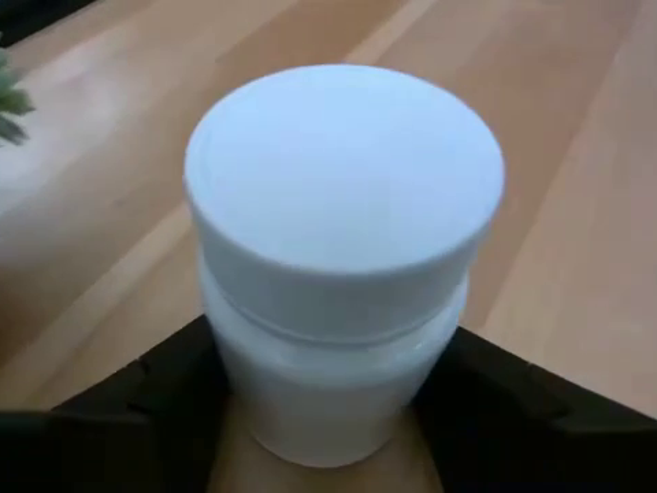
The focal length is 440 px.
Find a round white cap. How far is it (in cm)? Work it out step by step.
Pixel: (338, 247)
Edge pixels: (190, 203), (497, 203)
Size in pixels = 497 - 190 = 307 px
Physical size: about 3.4 cm
Depth = focal length * physical size / size in pixels = 440 * 3.4 / 307 = 4.9 cm
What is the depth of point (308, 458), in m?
0.090
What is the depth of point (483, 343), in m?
0.082
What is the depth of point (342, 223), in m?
0.047
